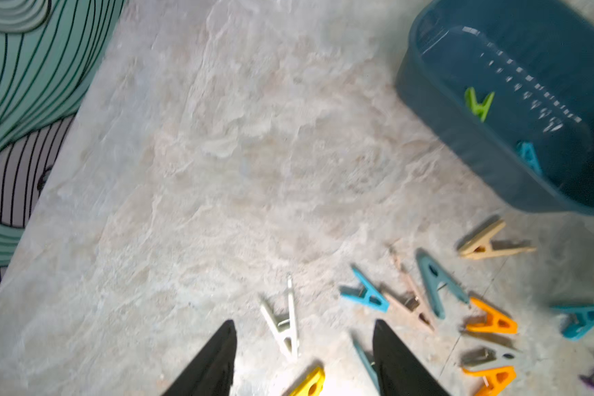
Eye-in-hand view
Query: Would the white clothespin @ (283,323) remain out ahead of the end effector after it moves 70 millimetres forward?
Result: yes
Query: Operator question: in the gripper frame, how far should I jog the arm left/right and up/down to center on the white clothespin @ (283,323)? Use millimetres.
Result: left by 21, down by 125
